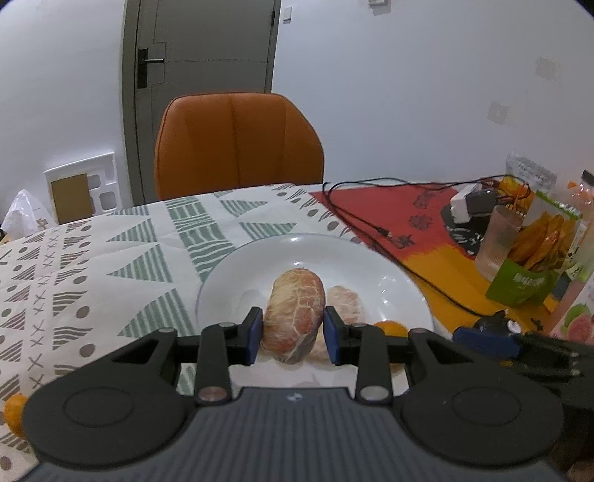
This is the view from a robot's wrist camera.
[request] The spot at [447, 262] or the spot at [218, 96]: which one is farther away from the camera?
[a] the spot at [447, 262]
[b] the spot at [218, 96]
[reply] [b]
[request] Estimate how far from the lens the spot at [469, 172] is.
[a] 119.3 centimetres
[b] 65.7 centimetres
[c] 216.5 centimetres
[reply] [b]
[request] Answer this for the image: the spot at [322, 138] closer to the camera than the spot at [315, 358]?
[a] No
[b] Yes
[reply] [a]
